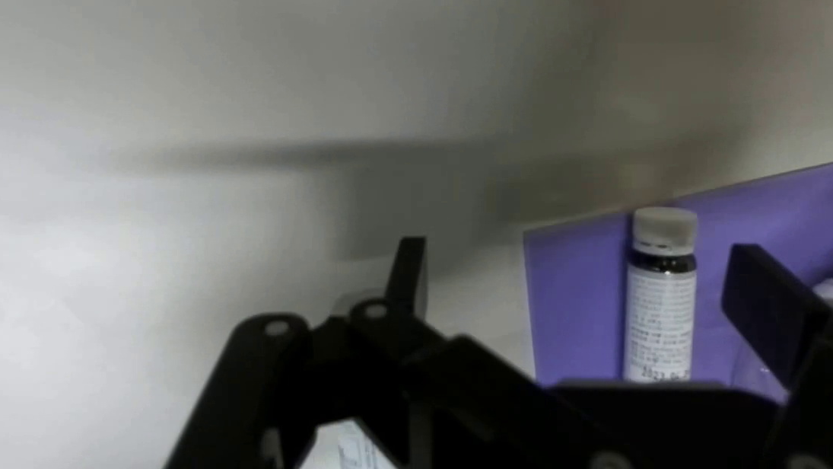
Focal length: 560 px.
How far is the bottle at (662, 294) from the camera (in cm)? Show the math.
True size ≈ 2.5 cm
Endpoints: (626, 293), (695, 296)
Size in the image = √((695 - 626)² + (296 - 293)²) = 69 px
Distance = focal length · true size / size in the image = 560 · 2.5 / 69 = 20.3 cm
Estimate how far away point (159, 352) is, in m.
0.162
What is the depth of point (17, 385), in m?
0.150
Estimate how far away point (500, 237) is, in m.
0.196
